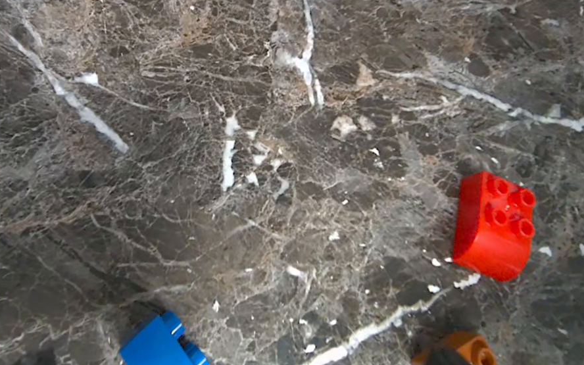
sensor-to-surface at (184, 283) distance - 21.5 cm
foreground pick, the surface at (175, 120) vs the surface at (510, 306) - the surface at (175, 120)
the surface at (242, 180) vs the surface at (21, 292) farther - the surface at (242, 180)
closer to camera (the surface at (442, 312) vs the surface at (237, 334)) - the surface at (237, 334)
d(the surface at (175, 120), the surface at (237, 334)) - 10.4 cm
